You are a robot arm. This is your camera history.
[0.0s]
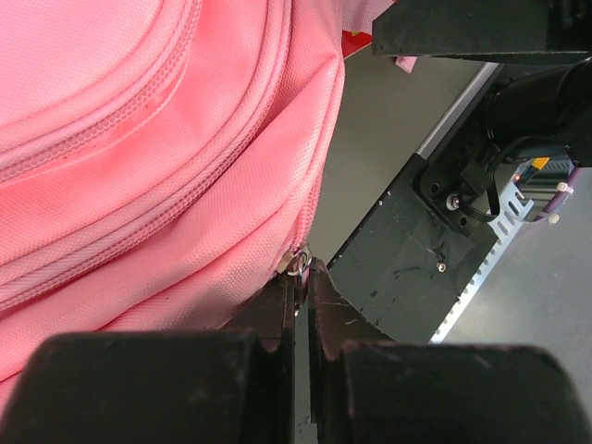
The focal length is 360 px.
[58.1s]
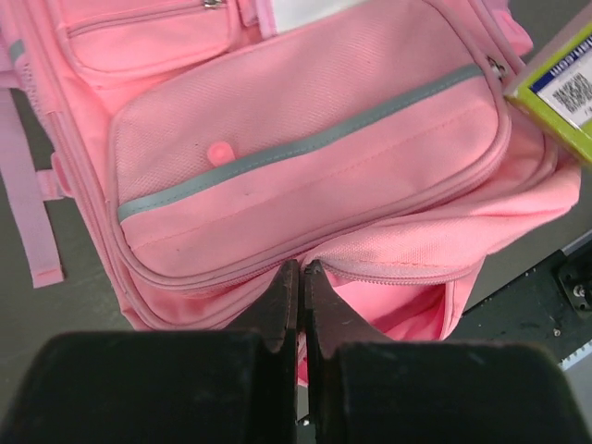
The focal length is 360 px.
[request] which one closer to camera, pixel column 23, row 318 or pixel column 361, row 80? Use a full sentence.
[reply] Of pixel column 23, row 318 and pixel column 361, row 80, the one in front from the camera's view is pixel column 361, row 80.
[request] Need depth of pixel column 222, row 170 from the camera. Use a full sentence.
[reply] The camera sees pixel column 222, row 170 at a depth of 17.0 cm.
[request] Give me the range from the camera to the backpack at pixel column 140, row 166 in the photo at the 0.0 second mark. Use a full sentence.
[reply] The z-distance from the camera to the backpack at pixel column 140, row 166 in the photo at the 0.0 second mark is 13.4 cm.
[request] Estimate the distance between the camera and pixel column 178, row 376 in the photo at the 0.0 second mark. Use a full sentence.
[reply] The camera is separated from pixel column 178, row 376 in the photo at the 0.0 second mark by 3.2 cm.
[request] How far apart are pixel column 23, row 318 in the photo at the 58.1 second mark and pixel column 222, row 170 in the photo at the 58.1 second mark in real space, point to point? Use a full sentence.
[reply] Pixel column 23, row 318 in the photo at the 58.1 second mark and pixel column 222, row 170 in the photo at the 58.1 second mark are 28.5 cm apart.
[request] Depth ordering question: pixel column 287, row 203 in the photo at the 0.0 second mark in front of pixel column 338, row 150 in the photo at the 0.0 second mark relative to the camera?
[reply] Yes.
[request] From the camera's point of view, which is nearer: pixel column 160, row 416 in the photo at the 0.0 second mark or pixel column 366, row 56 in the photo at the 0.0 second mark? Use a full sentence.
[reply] Depth-wise, of pixel column 160, row 416 in the photo at the 0.0 second mark and pixel column 366, row 56 in the photo at the 0.0 second mark, the nearer is pixel column 160, row 416 in the photo at the 0.0 second mark.
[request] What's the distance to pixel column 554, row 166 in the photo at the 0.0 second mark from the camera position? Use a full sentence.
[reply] Pixel column 554, row 166 in the photo at the 0.0 second mark has a depth from the camera of 32.8 cm.
